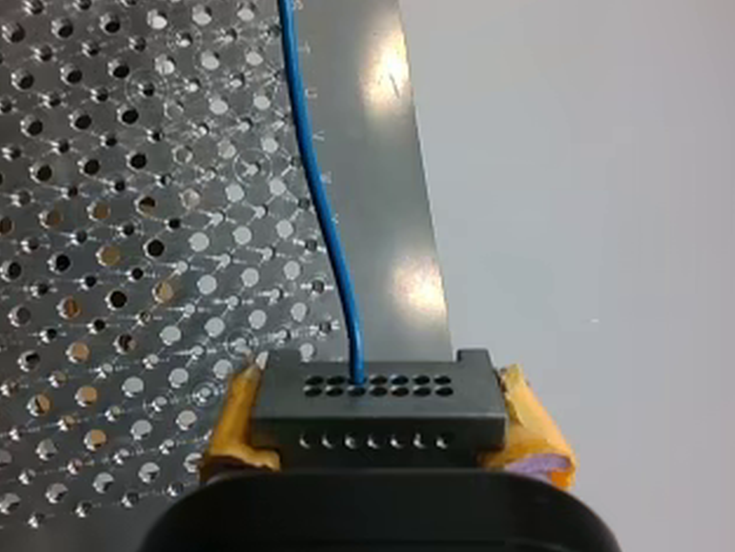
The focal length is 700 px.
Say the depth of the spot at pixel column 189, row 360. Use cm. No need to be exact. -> Depth: 32 centimetres.
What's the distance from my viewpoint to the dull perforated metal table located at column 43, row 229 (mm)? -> Maybe 309 millimetres.
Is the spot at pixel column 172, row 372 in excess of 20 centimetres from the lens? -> Yes
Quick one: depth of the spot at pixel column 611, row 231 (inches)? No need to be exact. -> Its depth is about 33 inches.
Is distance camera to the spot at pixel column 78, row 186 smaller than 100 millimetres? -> No
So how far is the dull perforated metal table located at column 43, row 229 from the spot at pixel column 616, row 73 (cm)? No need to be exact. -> They're about 71 centimetres apart.
